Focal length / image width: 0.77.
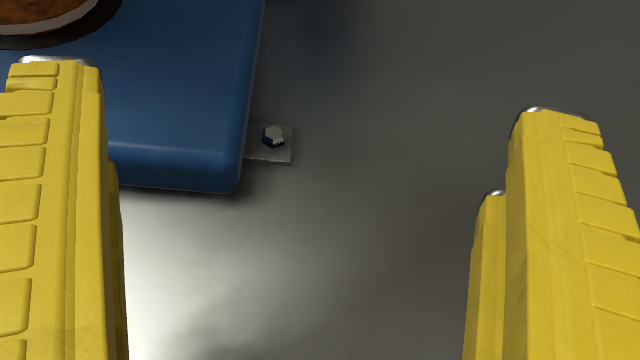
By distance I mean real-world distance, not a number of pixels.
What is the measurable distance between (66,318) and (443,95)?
291 mm

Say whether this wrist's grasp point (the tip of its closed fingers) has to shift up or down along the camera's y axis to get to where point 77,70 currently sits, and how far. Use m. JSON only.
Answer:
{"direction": "up", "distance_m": 0.018}

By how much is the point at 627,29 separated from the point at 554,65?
0.098 metres

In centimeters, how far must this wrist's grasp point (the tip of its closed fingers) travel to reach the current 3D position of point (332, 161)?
13.3

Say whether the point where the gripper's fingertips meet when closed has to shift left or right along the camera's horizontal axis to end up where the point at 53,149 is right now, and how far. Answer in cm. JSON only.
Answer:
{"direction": "left", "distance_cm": 4.8}

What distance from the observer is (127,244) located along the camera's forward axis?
0.762ft

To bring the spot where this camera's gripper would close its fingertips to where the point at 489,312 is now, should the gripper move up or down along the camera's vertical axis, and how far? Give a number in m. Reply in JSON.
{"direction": "down", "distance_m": 0.040}

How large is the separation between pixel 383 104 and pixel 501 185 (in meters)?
0.086

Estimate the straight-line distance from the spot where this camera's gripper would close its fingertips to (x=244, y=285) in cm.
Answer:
10.4

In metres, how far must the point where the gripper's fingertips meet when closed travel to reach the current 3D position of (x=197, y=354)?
0.112

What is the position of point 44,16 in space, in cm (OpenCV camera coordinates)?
(-14.3, -8.5, 25.8)

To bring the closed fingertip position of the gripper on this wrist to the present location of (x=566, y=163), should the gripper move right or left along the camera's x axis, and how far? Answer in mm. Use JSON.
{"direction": "right", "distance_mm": 60}

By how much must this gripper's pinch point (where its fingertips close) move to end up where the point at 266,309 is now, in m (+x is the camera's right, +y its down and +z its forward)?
(-0.021, 0.067, 0.076)

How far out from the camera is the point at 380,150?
289 millimetres

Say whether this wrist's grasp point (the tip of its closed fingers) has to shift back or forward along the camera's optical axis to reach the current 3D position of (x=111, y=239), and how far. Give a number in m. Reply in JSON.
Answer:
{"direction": "back", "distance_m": 0.026}

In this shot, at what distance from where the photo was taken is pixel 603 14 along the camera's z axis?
0.413 m

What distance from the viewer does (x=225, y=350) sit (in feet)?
0.687

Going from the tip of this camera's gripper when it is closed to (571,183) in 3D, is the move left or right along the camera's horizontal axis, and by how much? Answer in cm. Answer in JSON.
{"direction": "right", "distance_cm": 5.8}

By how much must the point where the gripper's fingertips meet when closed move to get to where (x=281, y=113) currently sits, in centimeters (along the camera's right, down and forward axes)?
(-2.0, -3.1, 15.0)

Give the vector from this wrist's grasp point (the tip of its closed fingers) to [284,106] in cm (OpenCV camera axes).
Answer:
(-1.8, -3.5, 15.3)
